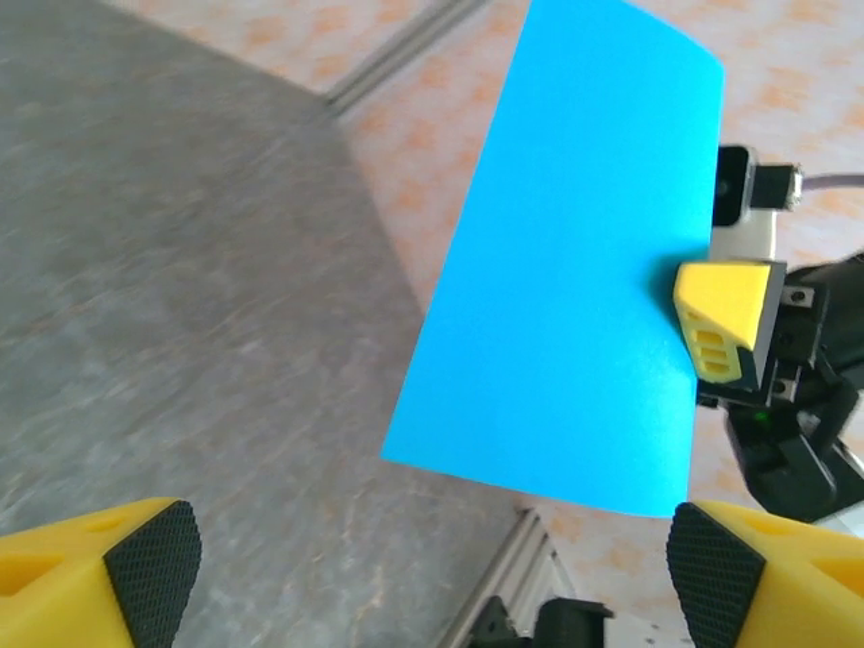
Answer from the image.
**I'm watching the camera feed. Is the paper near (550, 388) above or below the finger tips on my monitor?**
above

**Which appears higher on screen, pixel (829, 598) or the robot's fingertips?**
the robot's fingertips

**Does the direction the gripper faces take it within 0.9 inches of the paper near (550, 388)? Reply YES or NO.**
NO

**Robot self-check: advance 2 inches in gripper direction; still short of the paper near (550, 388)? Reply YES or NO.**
YES

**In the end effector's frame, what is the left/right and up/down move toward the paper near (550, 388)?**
1.7 inches to the right, 1.3 inches down

